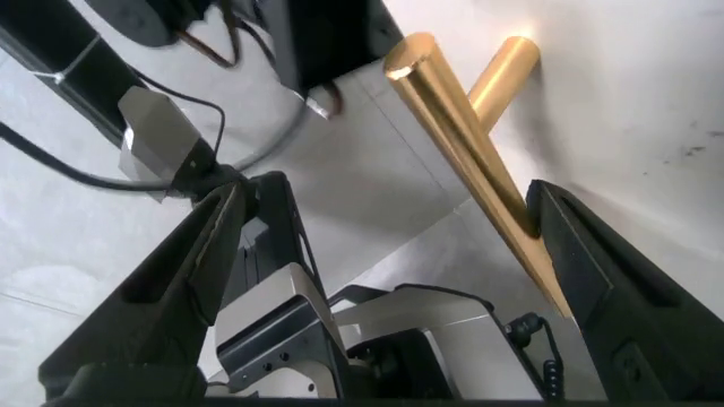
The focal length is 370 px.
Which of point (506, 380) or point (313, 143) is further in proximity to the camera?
point (313, 143)

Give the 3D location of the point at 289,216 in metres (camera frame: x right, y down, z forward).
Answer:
(-0.099, 0.020, 0.522)

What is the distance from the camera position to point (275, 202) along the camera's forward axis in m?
0.547

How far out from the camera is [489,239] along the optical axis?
832mm

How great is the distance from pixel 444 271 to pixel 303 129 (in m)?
0.449

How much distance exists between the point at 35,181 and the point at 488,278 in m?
0.898

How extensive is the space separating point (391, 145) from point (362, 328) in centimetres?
36.6

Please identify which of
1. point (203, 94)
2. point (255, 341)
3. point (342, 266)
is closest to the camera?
point (255, 341)

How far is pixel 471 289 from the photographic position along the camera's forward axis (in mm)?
797

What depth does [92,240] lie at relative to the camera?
0.788m

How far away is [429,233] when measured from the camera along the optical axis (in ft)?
3.085

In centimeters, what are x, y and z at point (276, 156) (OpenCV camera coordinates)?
(-16.5, -9.0, 74.0)

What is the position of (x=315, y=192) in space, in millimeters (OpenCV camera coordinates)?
(-99, -20, 823)

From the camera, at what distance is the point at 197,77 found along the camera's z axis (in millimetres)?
629

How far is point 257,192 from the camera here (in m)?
0.571

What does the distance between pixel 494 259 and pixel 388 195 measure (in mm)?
273

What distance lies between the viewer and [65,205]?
2.379ft

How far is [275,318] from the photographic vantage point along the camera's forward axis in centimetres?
42.5

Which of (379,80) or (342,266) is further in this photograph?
(342,266)

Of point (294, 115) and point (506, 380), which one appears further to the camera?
point (294, 115)

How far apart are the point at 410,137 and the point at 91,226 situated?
0.683 meters

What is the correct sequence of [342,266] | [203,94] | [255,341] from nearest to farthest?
[255,341] < [203,94] < [342,266]

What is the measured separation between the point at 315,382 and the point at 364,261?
64.5 cm
